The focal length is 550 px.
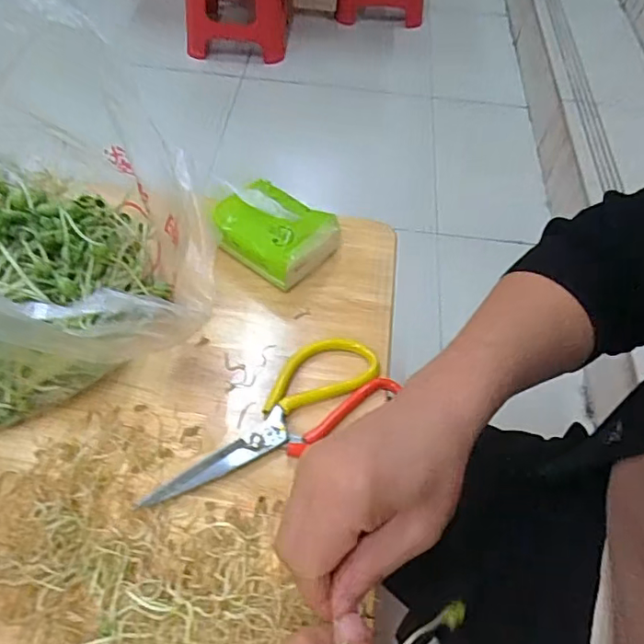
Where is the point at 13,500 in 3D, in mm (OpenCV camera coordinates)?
(-223, 129, 395)

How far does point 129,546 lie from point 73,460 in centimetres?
8.2

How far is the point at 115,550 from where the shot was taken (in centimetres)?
37.0

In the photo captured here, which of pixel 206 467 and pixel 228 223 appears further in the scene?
pixel 228 223

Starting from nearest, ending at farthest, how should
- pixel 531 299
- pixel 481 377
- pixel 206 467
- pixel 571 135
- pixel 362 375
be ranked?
1. pixel 481 377
2. pixel 531 299
3. pixel 206 467
4. pixel 362 375
5. pixel 571 135

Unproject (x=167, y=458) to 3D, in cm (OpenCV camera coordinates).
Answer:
(-11.9, 10.6, 42.2)

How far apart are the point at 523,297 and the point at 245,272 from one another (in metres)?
0.27

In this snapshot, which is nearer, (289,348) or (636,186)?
(289,348)

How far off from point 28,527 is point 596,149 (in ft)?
4.93

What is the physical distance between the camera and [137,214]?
0.55 m

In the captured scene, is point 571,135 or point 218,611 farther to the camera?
point 571,135

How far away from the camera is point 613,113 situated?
1382mm

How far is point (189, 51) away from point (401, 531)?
1919 millimetres

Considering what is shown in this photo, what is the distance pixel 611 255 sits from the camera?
15.96 inches

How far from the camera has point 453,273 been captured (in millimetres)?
1354

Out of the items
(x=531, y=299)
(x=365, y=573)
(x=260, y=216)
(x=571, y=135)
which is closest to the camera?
(x=365, y=573)

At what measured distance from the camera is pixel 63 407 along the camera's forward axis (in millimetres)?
440

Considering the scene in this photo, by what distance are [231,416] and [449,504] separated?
0.705 feet

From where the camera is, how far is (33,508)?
38.6 centimetres

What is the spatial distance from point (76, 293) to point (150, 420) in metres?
0.12

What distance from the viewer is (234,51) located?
1.83m

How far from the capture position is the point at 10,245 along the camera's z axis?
42.3 centimetres

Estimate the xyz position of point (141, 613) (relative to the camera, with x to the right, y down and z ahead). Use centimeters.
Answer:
(-11.7, 18.8, 35.3)
